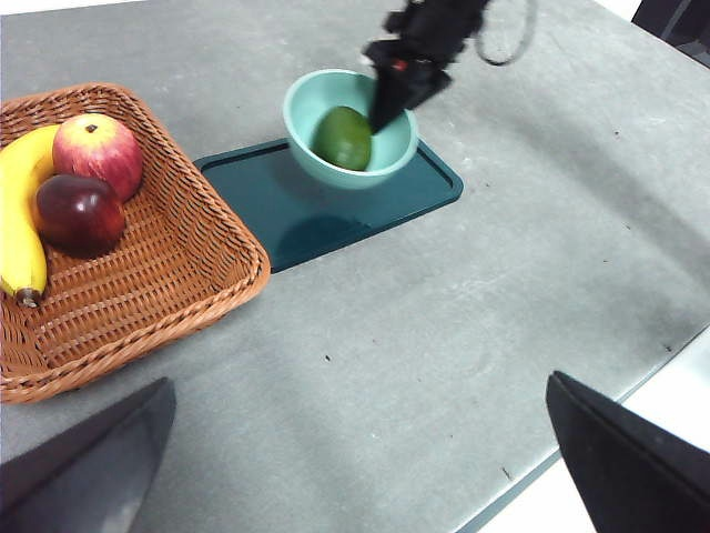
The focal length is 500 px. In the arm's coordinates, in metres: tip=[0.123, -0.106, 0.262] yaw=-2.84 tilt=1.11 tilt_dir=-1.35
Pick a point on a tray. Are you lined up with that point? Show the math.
Tray: at (305, 212)
Going straight down, the gripper lands: below the picture
Error right in the picture ≈ -0.025 m
Error up in the picture ≈ 0.322 m
Picture right, in the arm's axes = (cos(yaw), sin(yaw)) = (cos(-2.84), sin(-2.84)) = (-0.955, -0.297)
Picture up, in the arm's axes = (-sin(yaw), cos(yaw)) = (0.297, -0.955)
Move = error right * picture right + error up * picture up = -0.025 * (-0.955, -0.297) + 0.322 * (0.297, -0.955) = (0.120, -0.300) m
Target = tip + move = (0.123, -0.106) + (0.120, -0.300) = (0.243, -0.406) m
Length of the move = sqrt(0.120^2 + (-0.300)^2) = 0.323 m
Lined up (within 0.02 m)? 0.323 >= 0.02, so no
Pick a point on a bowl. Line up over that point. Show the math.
Bowl: at (307, 97)
Going straight down, the gripper lands: below the picture
Error right in the picture ≈ -0.031 m
Error up in the picture ≈ 0.388 m
Picture right, in the arm's axes = (cos(yaw), sin(yaw)) = (cos(-2.84), sin(-2.84)) = (-0.955, -0.297)
Picture up, in the arm's axes = (-sin(yaw), cos(yaw)) = (0.297, -0.955)
Move = error right * picture right + error up * picture up = -0.031 * (-0.955, -0.297) + 0.388 * (0.297, -0.955) = (0.145, -0.361) m
Target = tip + move = (0.123, -0.106) + (0.145, -0.361) = (0.268, -0.467) m
Length of the move = sqrt(0.145^2 + (-0.361)^2) = 0.389 m
Lined up before the move (within 0.02 m)? 0.389 >= 0.02, so no
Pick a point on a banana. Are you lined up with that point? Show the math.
Banana: at (19, 233)
Going straight down, the gripper lands: below the picture
Error right in the picture ≈ -0.232 m
Error up in the picture ≈ 0.214 m
Picture right, in the arm's axes = (cos(yaw), sin(yaw)) = (cos(-2.84), sin(-2.84)) = (-0.955, -0.297)
Picture up, in the arm's axes = (-sin(yaw), cos(yaw)) = (0.297, -0.955)
Move = error right * picture right + error up * picture up = -0.232 * (-0.955, -0.297) + 0.214 * (0.297, -0.955) = (0.285, -0.135) m
Target = tip + move = (0.123, -0.106) + (0.285, -0.135) = (0.408, -0.241) m
Length of the move = sqrt(0.285^2 + (-0.135)^2) = 0.315 m
Lined up (within 0.02 m)? 0.315 >= 0.02, so no
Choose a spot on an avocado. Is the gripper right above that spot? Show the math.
Avocado: at (343, 137)
Going straight down, the gripper lands: below the picture
Error right in the picture ≈ 0.005 m
Error up in the picture ≈ 0.352 m
Picture right, in the arm's axes = (cos(yaw), sin(yaw)) = (cos(-2.84), sin(-2.84)) = (-0.955, -0.297)
Picture up, in the arm's axes = (-sin(yaw), cos(yaw)) = (0.297, -0.955)
Move = error right * picture right + error up * picture up = 0.005 * (-0.955, -0.297) + 0.352 * (0.297, -0.955) = (0.100, -0.338) m
Target = tip + move = (0.123, -0.106) + (0.100, -0.338) = (0.223, -0.444) m
Length of the move = sqrt(0.100^2 + (-0.338)^2) = 0.352 m
Lined up (within 0.02 m)? 0.352 >= 0.02, so no
